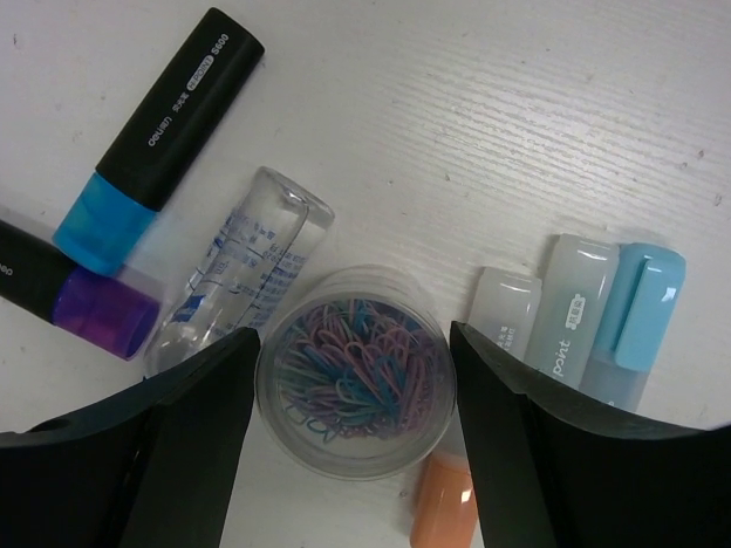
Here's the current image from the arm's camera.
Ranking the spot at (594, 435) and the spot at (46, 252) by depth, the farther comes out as the spot at (46, 252).
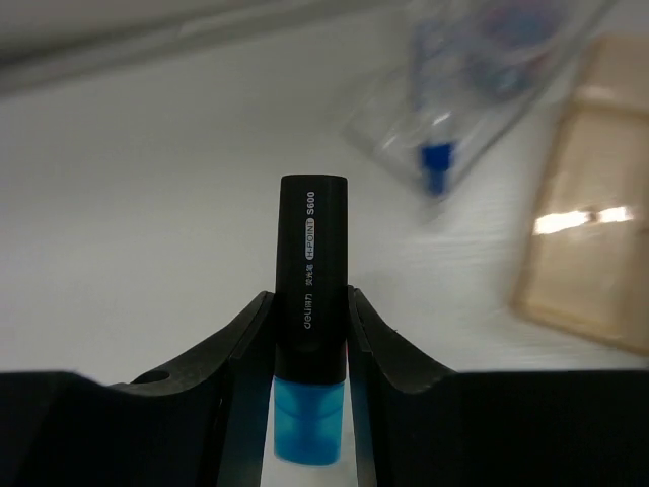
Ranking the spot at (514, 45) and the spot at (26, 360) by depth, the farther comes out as the spot at (26, 360).
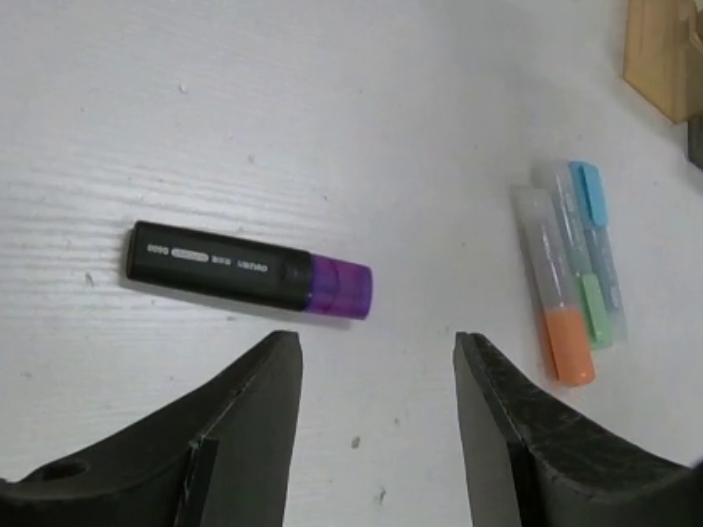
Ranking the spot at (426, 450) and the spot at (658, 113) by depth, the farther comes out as the spot at (658, 113).
